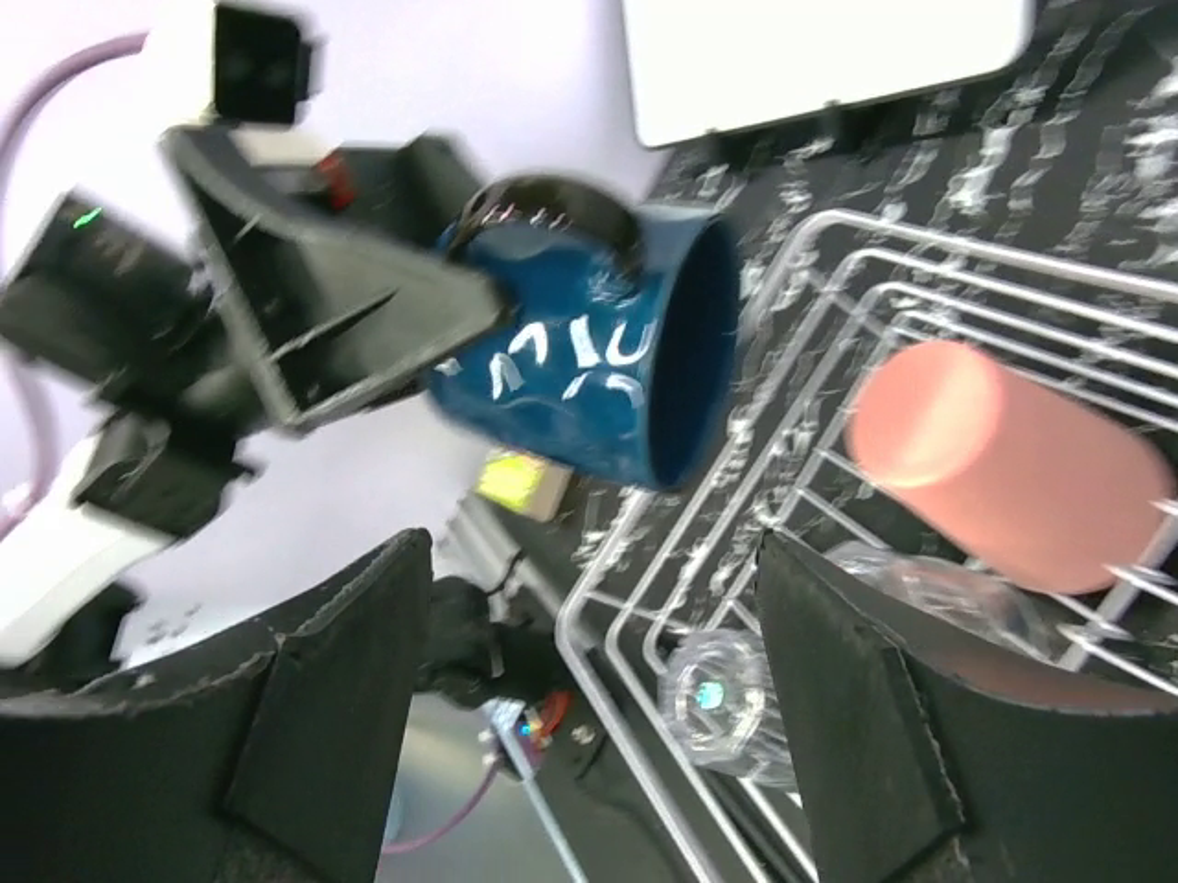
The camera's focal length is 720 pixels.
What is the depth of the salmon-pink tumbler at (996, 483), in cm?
28.4
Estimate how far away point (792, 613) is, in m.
0.118
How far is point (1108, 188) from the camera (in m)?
0.403
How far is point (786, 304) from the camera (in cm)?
57.2
